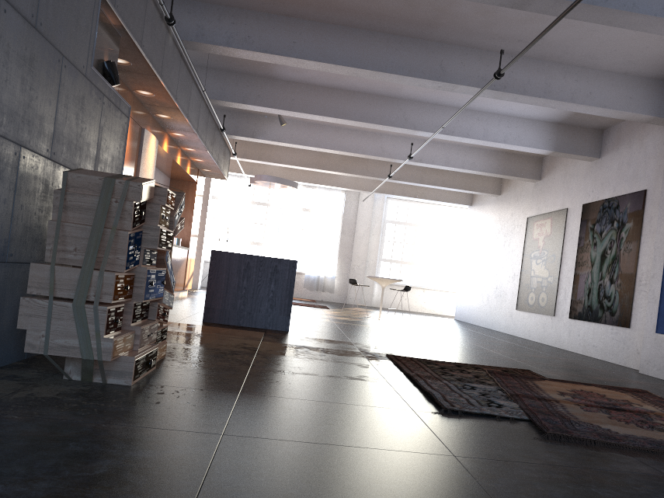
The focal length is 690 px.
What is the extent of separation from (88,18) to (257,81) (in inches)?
261

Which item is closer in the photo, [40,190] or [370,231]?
[40,190]

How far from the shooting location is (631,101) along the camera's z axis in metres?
9.07

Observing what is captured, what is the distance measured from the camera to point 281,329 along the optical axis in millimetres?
9241

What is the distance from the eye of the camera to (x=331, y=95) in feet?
38.5

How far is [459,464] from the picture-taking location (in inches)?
121

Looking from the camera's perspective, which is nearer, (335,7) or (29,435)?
(29,435)

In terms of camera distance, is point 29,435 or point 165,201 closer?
point 29,435

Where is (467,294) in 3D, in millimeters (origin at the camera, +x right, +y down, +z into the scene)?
(3938, 1325, 19691)

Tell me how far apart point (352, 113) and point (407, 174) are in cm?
612

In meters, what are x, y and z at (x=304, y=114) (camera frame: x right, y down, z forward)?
(-0.45, -2.26, 11.78)

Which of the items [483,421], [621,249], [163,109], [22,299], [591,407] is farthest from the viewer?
[621,249]

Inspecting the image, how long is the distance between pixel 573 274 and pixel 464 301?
25.2ft

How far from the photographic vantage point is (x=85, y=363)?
393 cm

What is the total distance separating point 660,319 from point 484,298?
9.07m

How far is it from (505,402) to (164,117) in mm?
6770

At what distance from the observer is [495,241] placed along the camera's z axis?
17716 millimetres

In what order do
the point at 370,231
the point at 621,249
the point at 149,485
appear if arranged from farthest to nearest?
the point at 370,231, the point at 621,249, the point at 149,485

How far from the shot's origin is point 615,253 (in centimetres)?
1089

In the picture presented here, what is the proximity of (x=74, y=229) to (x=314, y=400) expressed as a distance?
69.6 inches

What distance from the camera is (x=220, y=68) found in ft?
38.0

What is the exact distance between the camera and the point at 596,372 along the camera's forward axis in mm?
8504

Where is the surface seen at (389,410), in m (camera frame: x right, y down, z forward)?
(0.36, 1.01, 4.25)
